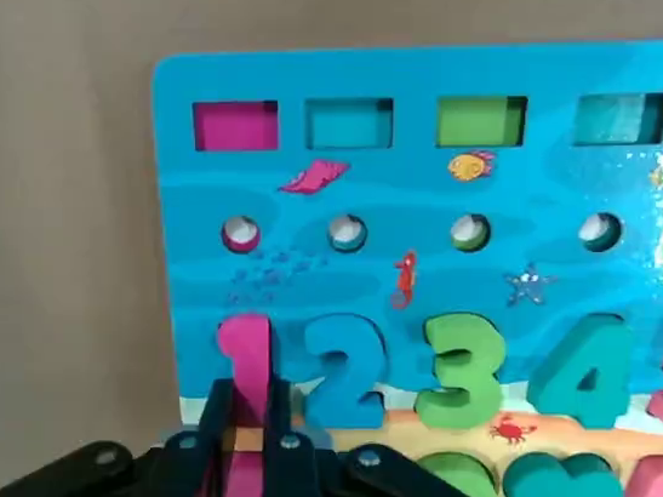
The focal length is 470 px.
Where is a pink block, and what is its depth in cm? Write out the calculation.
Pixel: (243, 333)
Edge pixels: (243, 314), (243, 424)
Size in the image = 424 - 314 = 110 px
True size ~ 3.5 cm
Depth = focal length * true size / size in the image = 470 * 3.5 / 110 = 15.0 cm
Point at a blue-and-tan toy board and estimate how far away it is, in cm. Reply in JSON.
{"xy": [436, 218], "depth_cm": 13.4}
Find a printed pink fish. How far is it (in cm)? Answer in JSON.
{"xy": [323, 172], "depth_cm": 13.2}
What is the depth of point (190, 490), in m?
0.090
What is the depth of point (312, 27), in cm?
13.0
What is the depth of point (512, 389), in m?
0.152
